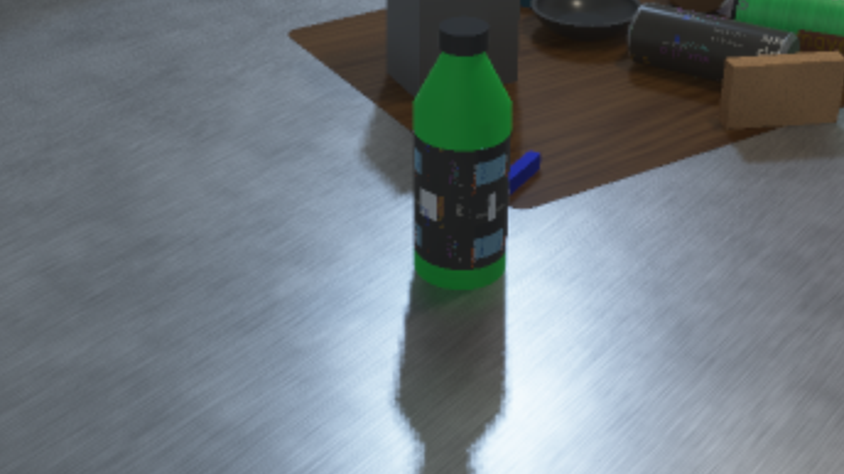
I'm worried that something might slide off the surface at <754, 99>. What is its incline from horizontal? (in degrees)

90

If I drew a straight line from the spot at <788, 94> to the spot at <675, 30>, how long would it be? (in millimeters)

116

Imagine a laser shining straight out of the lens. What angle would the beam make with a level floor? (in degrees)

32

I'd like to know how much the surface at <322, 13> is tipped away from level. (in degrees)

0

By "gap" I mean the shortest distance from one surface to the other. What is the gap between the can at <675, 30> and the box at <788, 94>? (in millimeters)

19

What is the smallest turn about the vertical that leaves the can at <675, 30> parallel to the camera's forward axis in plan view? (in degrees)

57

